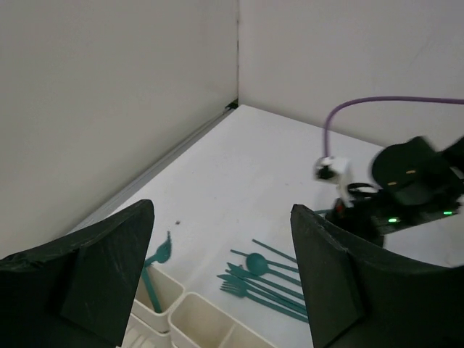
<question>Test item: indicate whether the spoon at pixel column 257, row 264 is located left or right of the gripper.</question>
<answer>Going by the photo, right.</answer>
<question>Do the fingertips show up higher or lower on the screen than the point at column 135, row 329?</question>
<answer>The fingertips are higher in the shot.</answer>
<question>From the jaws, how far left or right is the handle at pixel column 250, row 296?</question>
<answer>It comes to 3.8 centimetres right.</answer>
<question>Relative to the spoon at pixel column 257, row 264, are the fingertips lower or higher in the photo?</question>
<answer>In the photo, the fingertips appear higher than the spoon at pixel column 257, row 264.</answer>
